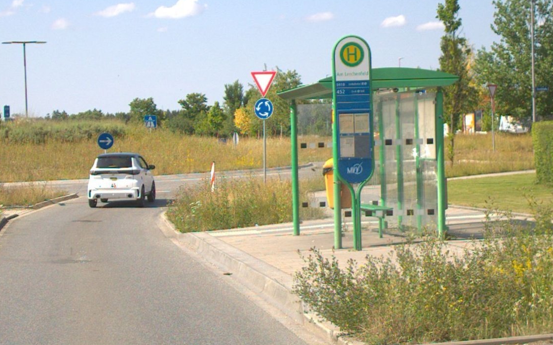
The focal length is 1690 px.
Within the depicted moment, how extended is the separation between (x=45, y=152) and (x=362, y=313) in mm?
49389

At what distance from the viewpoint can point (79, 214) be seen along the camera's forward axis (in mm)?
42457

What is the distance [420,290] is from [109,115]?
5536cm

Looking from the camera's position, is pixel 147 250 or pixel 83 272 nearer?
pixel 83 272

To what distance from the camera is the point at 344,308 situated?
13567 millimetres

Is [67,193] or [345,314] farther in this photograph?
[67,193]

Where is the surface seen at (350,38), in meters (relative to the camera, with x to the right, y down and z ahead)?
(1.00, -1.82, 23.17)

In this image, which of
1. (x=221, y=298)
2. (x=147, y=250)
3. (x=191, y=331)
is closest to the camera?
(x=191, y=331)

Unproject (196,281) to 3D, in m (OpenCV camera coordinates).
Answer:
(-1.02, 1.39, 21.53)

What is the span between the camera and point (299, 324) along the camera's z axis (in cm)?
1609

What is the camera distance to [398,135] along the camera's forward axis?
28.7 meters

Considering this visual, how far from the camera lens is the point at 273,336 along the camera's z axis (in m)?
14.8

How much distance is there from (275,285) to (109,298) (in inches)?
84.1

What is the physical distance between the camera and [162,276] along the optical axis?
22.6 meters

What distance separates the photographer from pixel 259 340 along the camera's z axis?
47.7 feet

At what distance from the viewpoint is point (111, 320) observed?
16355 mm

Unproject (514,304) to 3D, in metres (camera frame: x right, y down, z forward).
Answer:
(1.86, 1.03, 13.31)

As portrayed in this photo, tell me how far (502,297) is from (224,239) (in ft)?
52.1

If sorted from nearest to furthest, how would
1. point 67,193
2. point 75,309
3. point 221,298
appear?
point 75,309
point 221,298
point 67,193

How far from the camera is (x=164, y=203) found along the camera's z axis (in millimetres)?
46299

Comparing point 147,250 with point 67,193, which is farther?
point 67,193

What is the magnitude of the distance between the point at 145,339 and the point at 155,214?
27.7m

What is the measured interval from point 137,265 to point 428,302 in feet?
40.0
